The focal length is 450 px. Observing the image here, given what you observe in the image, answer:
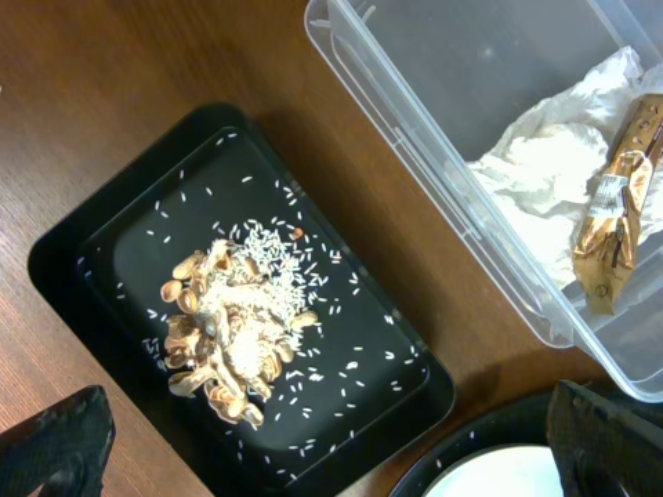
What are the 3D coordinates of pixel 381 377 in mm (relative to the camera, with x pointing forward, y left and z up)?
(348, -39, -100)

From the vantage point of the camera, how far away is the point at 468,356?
1.146 feet

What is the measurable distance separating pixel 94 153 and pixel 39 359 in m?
0.166

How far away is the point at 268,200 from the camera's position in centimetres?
33.5

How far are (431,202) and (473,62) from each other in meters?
0.105

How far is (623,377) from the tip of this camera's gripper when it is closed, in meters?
0.222

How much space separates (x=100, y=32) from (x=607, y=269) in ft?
1.288

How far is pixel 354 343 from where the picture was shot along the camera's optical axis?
34.5 cm

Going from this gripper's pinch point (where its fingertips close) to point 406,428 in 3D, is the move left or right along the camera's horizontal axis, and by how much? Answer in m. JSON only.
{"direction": "right", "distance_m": 0.055}

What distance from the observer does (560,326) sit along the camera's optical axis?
341 mm

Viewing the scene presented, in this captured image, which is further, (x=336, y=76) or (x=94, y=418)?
(x=336, y=76)

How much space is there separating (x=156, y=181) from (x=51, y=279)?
0.101m

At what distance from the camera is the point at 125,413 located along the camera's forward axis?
0.350 meters

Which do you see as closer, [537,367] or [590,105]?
[590,105]

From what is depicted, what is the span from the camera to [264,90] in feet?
1.081

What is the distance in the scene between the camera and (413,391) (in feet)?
1.142

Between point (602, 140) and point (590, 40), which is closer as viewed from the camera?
point (602, 140)

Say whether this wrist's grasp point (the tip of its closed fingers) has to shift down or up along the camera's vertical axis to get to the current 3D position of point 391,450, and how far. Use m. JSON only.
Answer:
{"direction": "down", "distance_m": 0.109}

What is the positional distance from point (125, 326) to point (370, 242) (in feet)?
0.652

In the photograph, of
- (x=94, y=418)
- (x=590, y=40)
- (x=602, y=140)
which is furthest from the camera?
(x=590, y=40)

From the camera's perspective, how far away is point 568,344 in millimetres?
347

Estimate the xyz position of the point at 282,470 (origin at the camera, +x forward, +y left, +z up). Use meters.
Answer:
(0.355, 0.039, -0.177)

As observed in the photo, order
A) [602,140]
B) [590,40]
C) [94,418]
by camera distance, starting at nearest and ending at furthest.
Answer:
[94,418] → [602,140] → [590,40]

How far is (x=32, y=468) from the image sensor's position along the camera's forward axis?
0.233 feet

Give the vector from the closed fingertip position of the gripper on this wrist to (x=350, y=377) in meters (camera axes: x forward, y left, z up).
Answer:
(0.253, -0.015, -0.066)

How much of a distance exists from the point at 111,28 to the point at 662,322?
0.441 m

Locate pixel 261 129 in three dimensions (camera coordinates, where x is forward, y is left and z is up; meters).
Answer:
(0.332, 0.051, 0.088)
